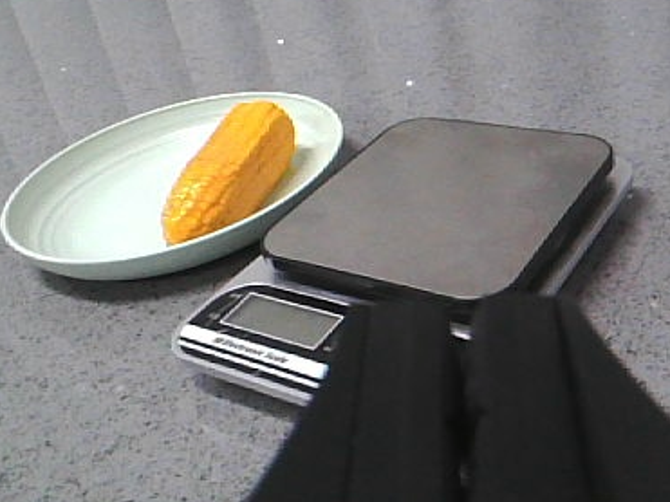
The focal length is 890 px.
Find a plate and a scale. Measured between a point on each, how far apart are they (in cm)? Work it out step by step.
Plate: at (82, 217), depth: about 54.6 cm
Scale: at (455, 213), depth: about 41.7 cm
Offset across the image: about 22.7 cm
Depth offset = 54.6 - 41.7 = 12.9 cm
Distance = sqrt(offset across the image^2 + depth offset^2) = sqrt(22.7^2 + 12.9^2) = 26.1 cm
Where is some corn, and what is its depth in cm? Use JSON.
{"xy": [226, 181], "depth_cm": 49.1}
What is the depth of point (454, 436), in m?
0.081
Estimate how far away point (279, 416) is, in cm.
36.7
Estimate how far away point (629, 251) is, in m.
0.430
